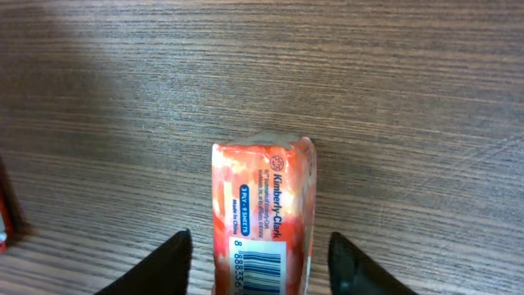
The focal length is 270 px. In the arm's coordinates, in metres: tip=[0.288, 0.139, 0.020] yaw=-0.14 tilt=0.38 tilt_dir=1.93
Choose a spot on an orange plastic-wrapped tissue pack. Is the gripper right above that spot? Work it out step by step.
Orange plastic-wrapped tissue pack: pixel (262, 197)
Spot straight below the gripper: (258, 244)
Error right in the picture: about 0.005 m
Error up in the picture: about 0.023 m
Picture right, in the arm's axes = (cos(yaw), sin(yaw)) = (cos(-0.14), sin(-0.14)) = (0.990, -0.140)
Picture up, in the arm's axes = (-sin(yaw), cos(yaw)) = (0.140, 0.990)
Move = error right * picture right + error up * picture up = 0.005 * (0.990, -0.140) + 0.023 * (0.140, 0.990) = (0.008, 0.022) m
Target = tip + move = (0.288, 0.139) + (0.008, 0.022) = (0.296, 0.161) m
Length of the move = sqrt(0.008^2 + 0.022^2) = 0.023 m
Lined up (within 0.02 m)? 0.023 >= 0.02, so no
